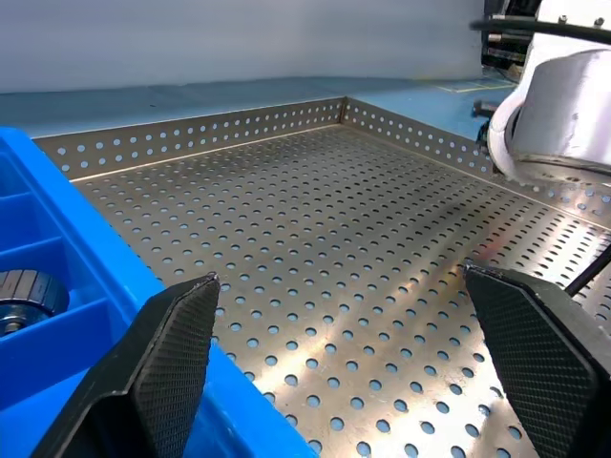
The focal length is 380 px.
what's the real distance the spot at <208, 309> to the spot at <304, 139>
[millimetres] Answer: 403 millimetres
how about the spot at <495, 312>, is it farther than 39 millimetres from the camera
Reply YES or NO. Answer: YES
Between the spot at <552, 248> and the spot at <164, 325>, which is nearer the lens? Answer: The spot at <164, 325>
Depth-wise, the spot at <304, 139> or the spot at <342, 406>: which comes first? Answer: The spot at <342, 406>
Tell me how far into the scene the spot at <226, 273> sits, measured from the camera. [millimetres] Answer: 244 millimetres
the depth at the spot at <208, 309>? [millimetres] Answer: 98 millimetres
